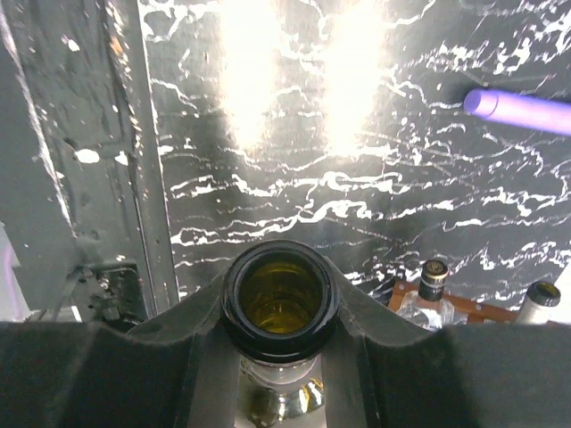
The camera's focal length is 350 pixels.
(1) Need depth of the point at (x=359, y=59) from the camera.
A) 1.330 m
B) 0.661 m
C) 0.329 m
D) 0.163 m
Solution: C
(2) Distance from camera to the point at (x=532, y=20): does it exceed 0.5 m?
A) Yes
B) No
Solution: B
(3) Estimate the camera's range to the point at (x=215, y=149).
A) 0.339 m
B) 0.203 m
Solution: A
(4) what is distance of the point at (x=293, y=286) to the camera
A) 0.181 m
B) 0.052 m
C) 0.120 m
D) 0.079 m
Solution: C
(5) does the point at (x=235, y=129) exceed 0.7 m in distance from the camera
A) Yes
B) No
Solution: B
